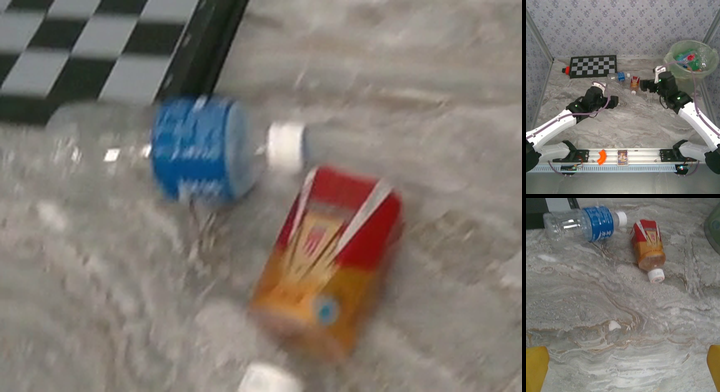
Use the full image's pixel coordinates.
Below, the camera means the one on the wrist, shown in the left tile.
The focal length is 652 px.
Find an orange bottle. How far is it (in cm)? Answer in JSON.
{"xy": [326, 258], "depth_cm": 32.7}
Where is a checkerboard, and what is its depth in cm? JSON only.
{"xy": [10, 17], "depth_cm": 50.4}
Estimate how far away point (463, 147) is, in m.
0.427
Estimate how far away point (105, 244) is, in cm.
42.1
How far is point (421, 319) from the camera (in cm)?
36.4
